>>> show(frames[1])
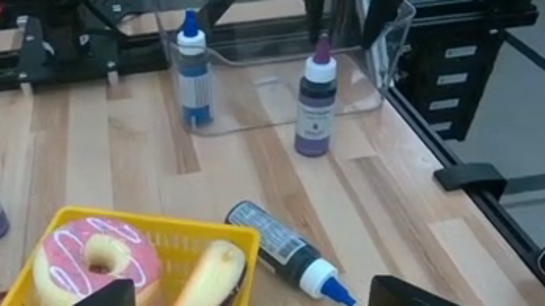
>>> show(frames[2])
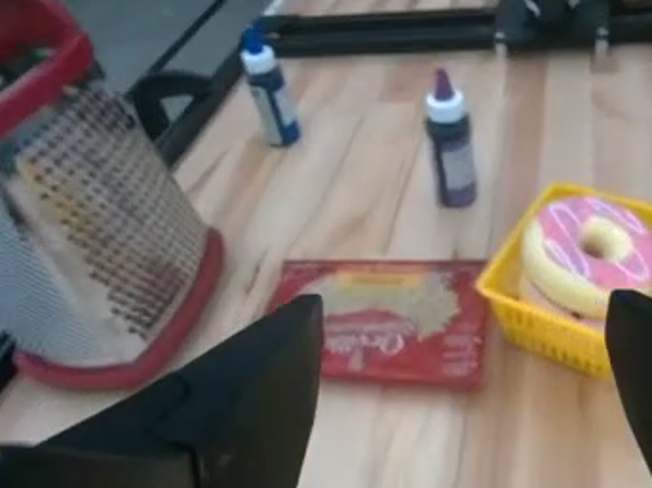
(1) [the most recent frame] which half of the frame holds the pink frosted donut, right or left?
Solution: right
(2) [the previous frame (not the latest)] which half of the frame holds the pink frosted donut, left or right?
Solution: left
